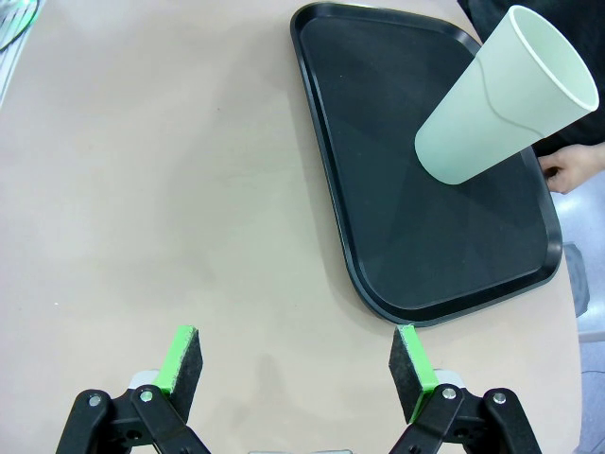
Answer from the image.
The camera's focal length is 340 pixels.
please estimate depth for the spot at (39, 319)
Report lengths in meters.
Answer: approx. 0.205 m
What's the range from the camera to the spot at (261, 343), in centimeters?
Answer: approx. 23.8 cm
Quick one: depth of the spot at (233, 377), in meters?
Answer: approx. 0.227 m
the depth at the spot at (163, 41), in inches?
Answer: approx. 11.3 in
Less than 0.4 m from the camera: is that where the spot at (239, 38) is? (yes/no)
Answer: yes
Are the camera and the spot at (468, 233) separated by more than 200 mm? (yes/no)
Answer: yes
